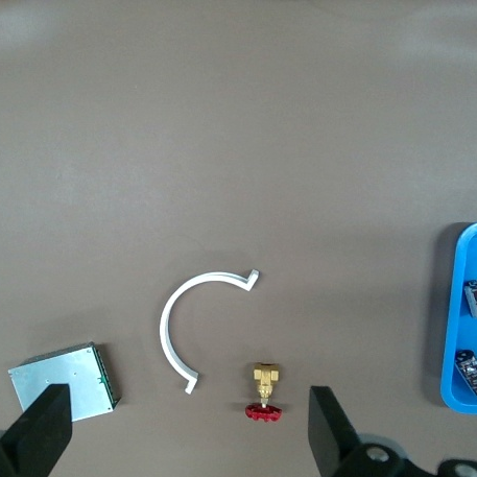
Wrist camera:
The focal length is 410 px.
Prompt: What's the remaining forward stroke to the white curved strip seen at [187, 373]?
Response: 39.8 cm

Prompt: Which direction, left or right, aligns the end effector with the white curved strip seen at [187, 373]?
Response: left

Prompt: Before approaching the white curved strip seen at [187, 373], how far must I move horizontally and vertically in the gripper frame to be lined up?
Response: left by 3.0 cm / down by 14.1 cm

